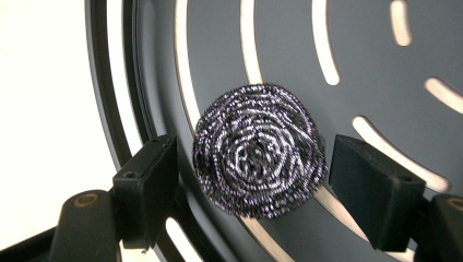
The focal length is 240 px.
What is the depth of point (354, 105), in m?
0.13
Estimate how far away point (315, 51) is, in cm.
13.1
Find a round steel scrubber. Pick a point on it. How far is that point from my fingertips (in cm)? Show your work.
Where the fingertips would meet: pixel (249, 144), depth ≈ 11.2 cm
Round steel scrubber: pixel (257, 150), depth ≈ 9.4 cm
Forward = object depth - fingertip depth = 9.4 - 11.2 = -1.8 cm
Right of the fingertips ≈ 0.2 cm
Down from the fingertips ≈ 0.1 cm
Straight-line distance = √(forward² + right² + down²) = √((-1.8)² + 0.2² + 0.1²) = 1.8 cm
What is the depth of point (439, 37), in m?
0.12
